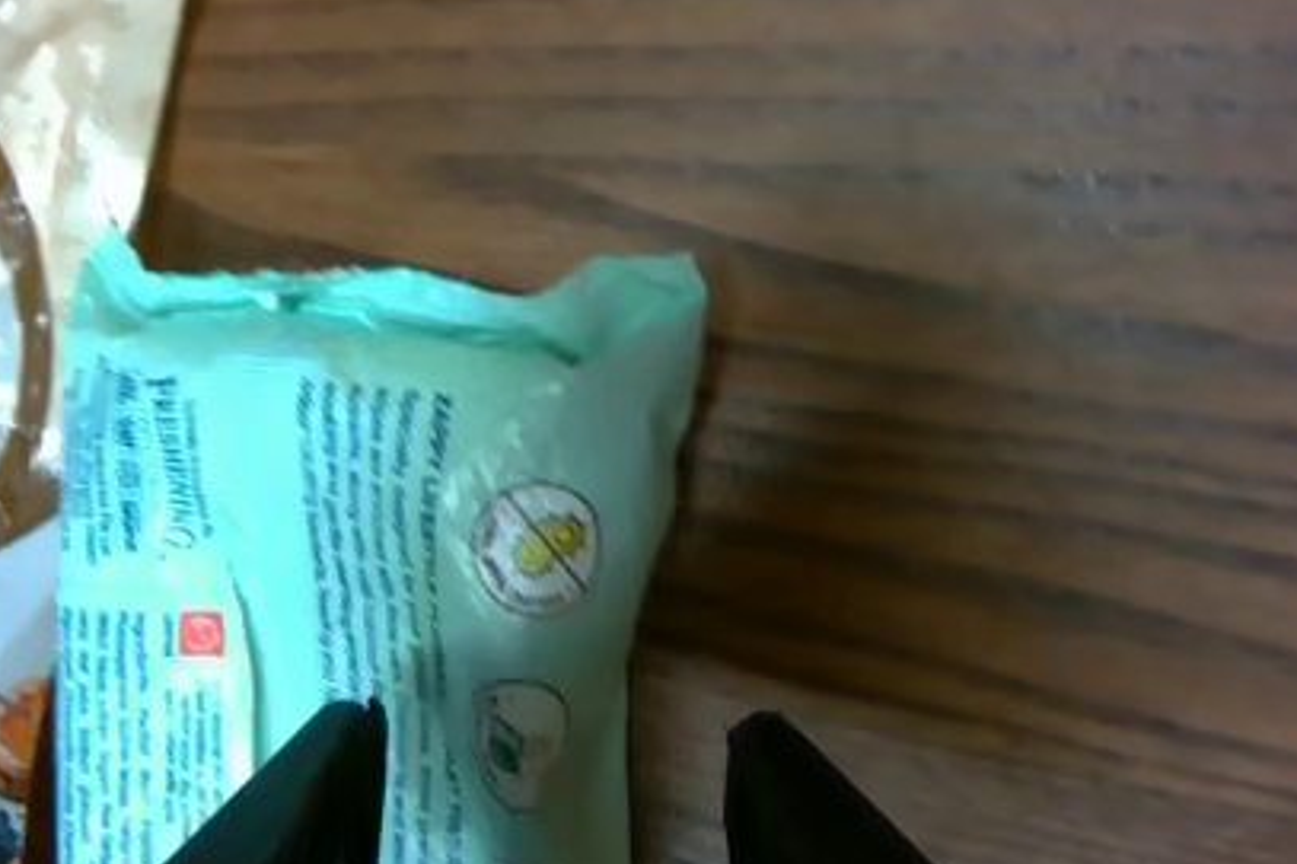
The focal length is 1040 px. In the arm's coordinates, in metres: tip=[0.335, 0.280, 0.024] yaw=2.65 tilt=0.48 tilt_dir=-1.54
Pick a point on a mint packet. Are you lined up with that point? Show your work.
Mint packet: pixel (355, 514)
Going straight down, the gripper lands at: (588, 723)
Gap right in the picture ≈ -0.024 m
Gap up in the picture ≈ 0.021 m
Picture right, in the arm's axes = (cos(yaw), sin(yaw)) = (cos(2.65), sin(2.65)) = (-0.882, 0.472)
Picture up, in the arm's axes = (-sin(yaw), cos(yaw)) = (-0.472, -0.882)
Move = gap right · picture right + gap up · picture up = -0.024 · (-0.882, 0.472) + 0.021 · (-0.472, -0.882) = (0.011, -0.030) m
Target = tip + move = (0.335, 0.280) + (0.011, -0.030) = (0.346, 0.250) m
Length of the move = √(0.011² + (-0.030)²) = 0.032 m
Lined up (within 0.02 m)? 0.032 ≥ 0.02, so no
